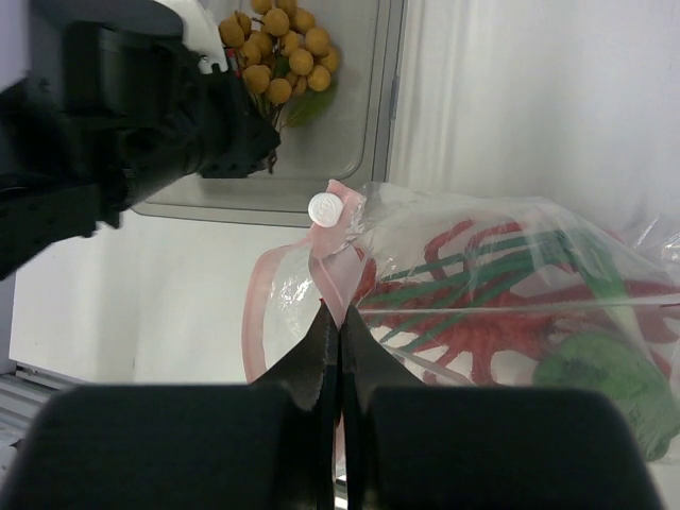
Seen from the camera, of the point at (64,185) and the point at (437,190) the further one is the point at (437,190).
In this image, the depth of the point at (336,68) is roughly 18 inches.
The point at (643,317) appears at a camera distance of 12 inches.
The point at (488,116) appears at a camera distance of 15 inches.
